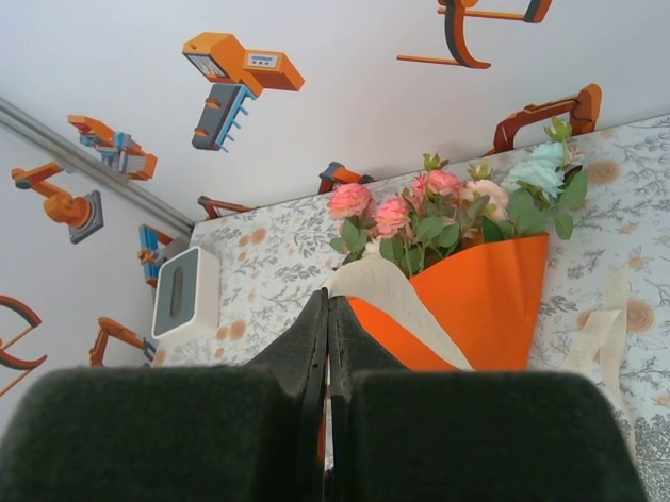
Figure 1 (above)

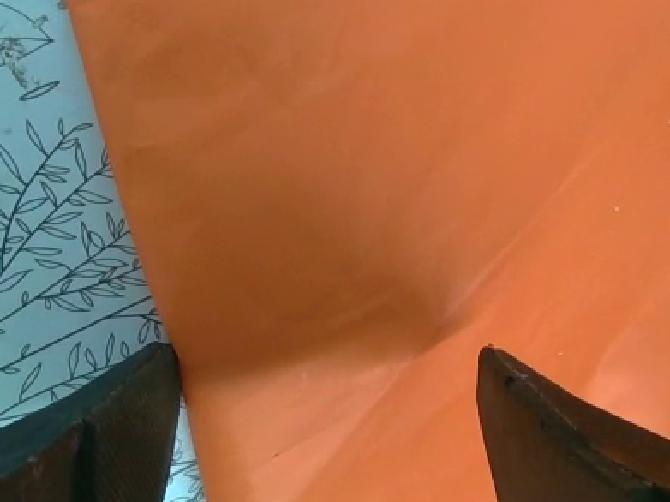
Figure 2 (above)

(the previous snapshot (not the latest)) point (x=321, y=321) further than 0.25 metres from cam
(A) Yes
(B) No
(B)
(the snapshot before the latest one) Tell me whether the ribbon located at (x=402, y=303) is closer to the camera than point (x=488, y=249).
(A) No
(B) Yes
(B)
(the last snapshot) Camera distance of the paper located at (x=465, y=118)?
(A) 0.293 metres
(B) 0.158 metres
(B)
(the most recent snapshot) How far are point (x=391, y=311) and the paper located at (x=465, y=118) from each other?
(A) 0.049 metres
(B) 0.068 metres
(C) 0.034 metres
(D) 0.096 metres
(A)
